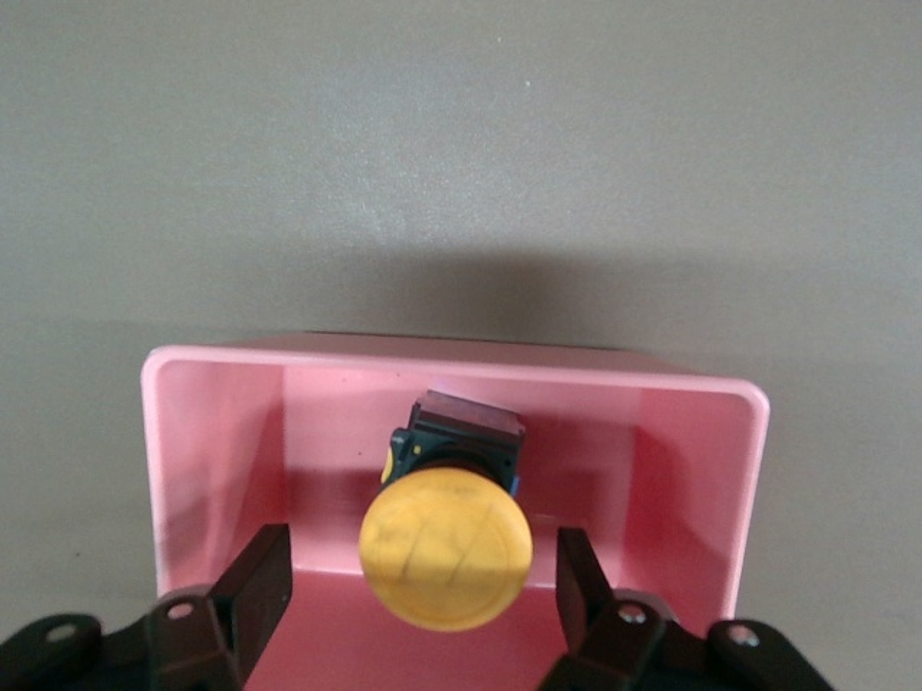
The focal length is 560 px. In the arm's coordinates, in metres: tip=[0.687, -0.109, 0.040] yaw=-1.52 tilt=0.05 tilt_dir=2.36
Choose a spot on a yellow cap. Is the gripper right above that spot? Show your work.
Yellow cap: pixel (447, 539)
Going straight down, the gripper lands at: (427, 550)
Offset right in the picture ≈ 0.008 m
Offset up in the picture ≈ 0.025 m
Picture right, in the arm's axes = (cos(yaw), sin(yaw)) = (cos(-1.52), sin(-1.52)) = (0.051, -0.999)
Picture up, in the arm's axes = (-sin(yaw), cos(yaw)) = (0.999, 0.051)
Move = offset right × picture right + offset up × picture up = 0.008 × (0.051, -0.999) + 0.025 × (0.999, 0.051) = (0.025, -0.007) m
New position = tip + move = (0.687, -0.109) + (0.025, -0.007) = (0.712, -0.116) m
Length of the move = √(0.025² + (-0.007)²) = 0.026 m
Lined up (within 0.02 m)? 0.026 ≥ 0.02, so no
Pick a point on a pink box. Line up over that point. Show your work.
Pink box: pixel (270, 431)
Going straight down, the gripper lands at: (427, 550)
Offset right in the picture ≈ -0.057 m
Offset up in the picture ≈ 0.028 m
Picture right, in the arm's axes = (cos(yaw), sin(yaw)) = (cos(-1.52), sin(-1.52)) = (0.051, -0.999)
Picture up, in the arm's axes = (-sin(yaw), cos(yaw)) = (0.999, 0.051)
Move = offset right × picture right + offset up × picture up = -0.057 × (0.051, -0.999) + 0.028 × (0.999, 0.051) = (0.025, 0.058) m
New position = tip + move = (0.687, -0.109) + (0.025, 0.058) = (0.712, -0.051) m
Length of the move = √(0.025² + 0.058²) = 0.063 m
Lined up before moving (within 0.02 m)? 0.063 ≥ 0.02, so no
